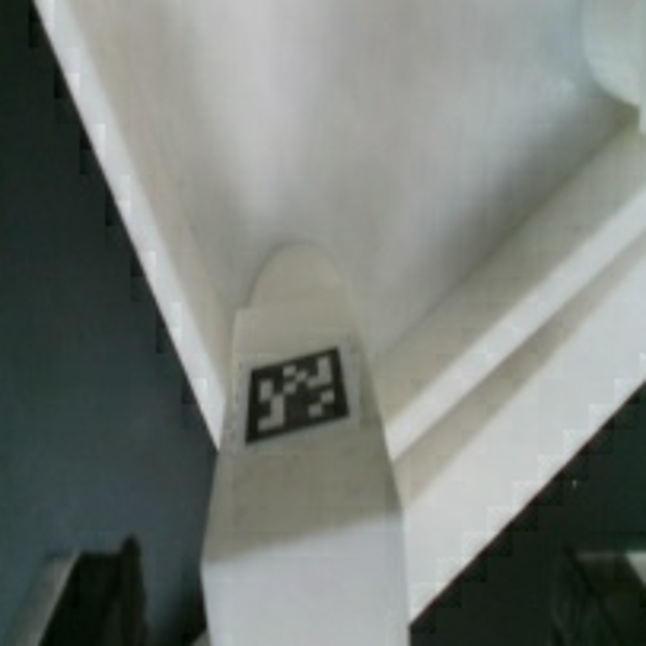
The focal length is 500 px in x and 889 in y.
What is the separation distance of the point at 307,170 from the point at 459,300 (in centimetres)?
5.4

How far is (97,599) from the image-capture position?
0.07 meters

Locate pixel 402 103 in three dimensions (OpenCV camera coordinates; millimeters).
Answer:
(24, -37, 153)

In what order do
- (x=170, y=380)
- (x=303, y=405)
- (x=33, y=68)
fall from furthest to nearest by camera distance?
(x=170, y=380)
(x=33, y=68)
(x=303, y=405)

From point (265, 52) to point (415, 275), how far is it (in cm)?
6.1

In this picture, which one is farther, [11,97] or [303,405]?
[11,97]

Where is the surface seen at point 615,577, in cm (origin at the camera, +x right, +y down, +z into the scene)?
(4.4, 2.1, 7.6)

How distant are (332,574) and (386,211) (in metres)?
0.09

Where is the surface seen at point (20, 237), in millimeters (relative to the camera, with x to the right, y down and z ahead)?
(-92, -15, 152)

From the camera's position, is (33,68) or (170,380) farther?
(170,380)

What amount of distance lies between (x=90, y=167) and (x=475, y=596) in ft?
0.52

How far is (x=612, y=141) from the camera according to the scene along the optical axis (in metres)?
0.16

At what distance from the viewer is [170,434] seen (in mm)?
169

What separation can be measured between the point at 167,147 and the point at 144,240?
0.03 m

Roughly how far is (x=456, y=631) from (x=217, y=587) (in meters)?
0.14

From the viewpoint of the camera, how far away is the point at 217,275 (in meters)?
0.16

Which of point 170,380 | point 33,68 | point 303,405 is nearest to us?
point 303,405

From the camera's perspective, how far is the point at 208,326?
147mm

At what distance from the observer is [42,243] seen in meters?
0.15

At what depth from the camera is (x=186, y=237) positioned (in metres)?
0.15

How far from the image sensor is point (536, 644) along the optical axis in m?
0.20

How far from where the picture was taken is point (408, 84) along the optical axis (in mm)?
152
